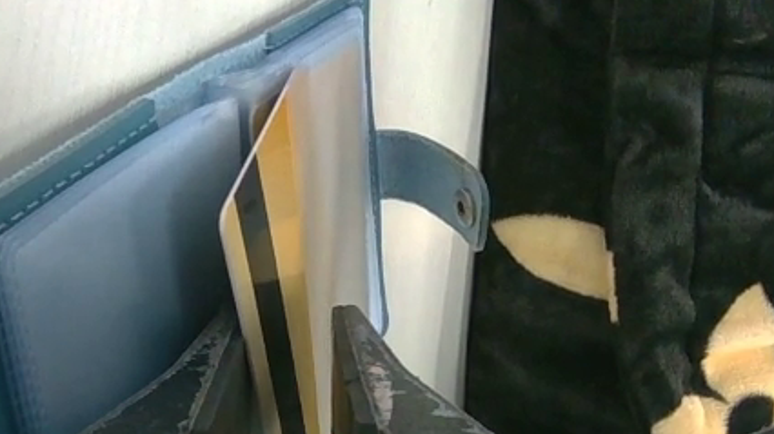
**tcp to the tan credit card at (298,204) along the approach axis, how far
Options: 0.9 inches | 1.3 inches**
0.9 inches

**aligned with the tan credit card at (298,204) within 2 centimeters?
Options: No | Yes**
Yes

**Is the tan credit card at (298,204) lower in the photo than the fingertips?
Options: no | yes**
no

